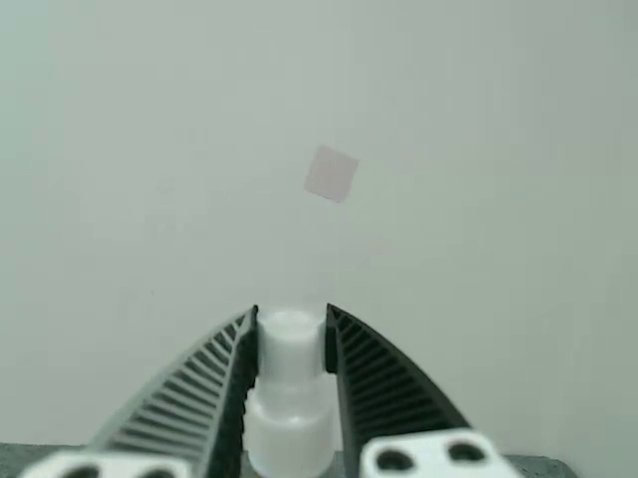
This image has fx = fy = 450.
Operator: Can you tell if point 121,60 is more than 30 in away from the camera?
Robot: no
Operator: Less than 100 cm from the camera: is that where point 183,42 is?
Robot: yes
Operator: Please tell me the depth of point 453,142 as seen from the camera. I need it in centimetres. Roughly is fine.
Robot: Estimated at 55 cm.
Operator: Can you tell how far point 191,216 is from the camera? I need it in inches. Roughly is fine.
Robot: Close to 19 in.
